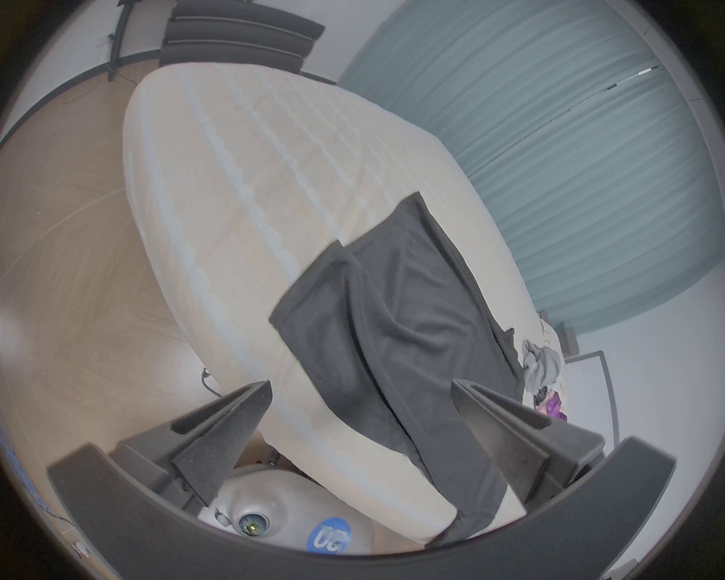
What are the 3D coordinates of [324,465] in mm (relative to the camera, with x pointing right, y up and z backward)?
(-34, -159, -140)

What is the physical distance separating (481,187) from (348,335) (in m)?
1.653

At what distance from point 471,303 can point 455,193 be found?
0.493 meters

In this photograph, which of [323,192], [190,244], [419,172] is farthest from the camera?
[419,172]

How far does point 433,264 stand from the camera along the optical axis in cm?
32.2

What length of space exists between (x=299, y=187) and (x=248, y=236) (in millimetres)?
94

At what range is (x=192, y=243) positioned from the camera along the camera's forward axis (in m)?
0.130

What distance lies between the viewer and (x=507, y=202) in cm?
119.1

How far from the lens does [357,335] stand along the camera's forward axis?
0.179 meters

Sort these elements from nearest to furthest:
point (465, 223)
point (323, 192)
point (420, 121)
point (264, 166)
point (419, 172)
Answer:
point (264, 166), point (323, 192), point (419, 172), point (465, 223), point (420, 121)

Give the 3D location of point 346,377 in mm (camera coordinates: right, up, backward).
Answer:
(-14, -76, -162)

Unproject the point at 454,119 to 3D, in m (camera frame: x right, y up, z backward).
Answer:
(0.704, 1.311, -1.117)

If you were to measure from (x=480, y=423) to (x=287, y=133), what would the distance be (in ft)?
1.203

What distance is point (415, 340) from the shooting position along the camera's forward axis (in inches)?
8.91

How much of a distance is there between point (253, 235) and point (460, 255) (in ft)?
1.204

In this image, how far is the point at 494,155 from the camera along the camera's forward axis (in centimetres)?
108.4

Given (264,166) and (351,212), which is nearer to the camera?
(264,166)

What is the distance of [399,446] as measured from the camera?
169 millimetres

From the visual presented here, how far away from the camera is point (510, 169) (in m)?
1.066

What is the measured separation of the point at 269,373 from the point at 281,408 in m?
0.031

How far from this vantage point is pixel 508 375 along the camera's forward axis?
39.9 centimetres

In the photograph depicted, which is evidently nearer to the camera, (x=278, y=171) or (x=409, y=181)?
(x=278, y=171)

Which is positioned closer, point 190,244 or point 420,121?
point 190,244
